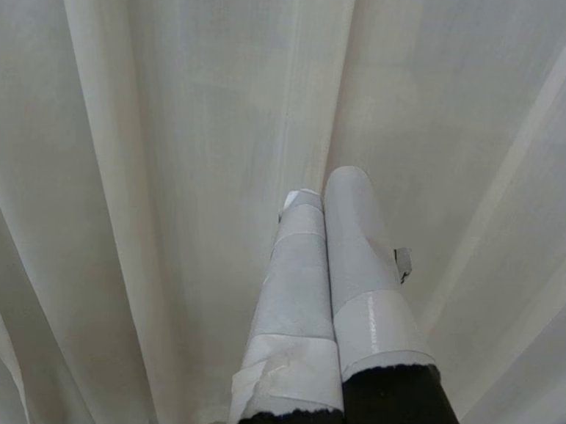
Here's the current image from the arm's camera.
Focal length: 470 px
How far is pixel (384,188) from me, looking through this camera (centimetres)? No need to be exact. 55
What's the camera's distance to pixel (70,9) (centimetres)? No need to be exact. 43
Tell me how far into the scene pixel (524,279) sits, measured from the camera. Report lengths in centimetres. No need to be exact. 62
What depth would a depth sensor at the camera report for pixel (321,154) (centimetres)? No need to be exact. 52
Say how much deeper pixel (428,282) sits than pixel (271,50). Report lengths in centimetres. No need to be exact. 18
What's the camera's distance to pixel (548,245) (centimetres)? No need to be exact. 58
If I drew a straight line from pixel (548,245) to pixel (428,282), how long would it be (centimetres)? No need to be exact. 15
